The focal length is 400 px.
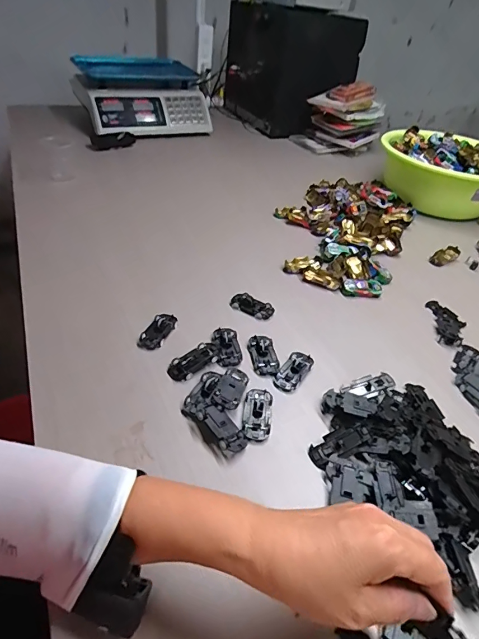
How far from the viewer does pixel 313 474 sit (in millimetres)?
402

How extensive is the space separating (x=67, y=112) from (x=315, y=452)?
134.8cm

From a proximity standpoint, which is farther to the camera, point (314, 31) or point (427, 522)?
point (314, 31)

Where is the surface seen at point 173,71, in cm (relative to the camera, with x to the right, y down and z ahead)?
(-20.4, -76.4, 124.0)

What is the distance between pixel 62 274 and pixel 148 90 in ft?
1.992

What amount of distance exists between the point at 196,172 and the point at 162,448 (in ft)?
3.042

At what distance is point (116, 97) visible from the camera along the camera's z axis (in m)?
1.093

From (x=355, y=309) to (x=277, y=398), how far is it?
23.1cm

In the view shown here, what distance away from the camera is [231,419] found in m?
0.431

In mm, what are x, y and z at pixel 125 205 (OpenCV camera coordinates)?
(-311, -310, 1096)

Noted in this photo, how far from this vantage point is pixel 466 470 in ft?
1.294

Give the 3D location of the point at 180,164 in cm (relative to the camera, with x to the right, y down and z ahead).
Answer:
(-16.7, -43.6, 113.7)

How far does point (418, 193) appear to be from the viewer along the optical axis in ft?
2.925

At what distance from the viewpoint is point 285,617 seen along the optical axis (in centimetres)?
30.7

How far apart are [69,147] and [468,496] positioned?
0.915 m

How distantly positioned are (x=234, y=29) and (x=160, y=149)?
48.6cm

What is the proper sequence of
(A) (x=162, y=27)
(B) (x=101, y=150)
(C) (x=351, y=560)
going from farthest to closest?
(A) (x=162, y=27) > (B) (x=101, y=150) > (C) (x=351, y=560)

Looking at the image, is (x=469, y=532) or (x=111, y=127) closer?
(x=469, y=532)

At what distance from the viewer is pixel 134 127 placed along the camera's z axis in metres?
1.084

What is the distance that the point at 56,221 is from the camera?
1089 millimetres

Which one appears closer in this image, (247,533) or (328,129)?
(247,533)

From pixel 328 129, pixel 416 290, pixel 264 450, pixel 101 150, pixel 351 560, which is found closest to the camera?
pixel 351 560

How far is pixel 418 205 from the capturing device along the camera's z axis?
2.981 ft
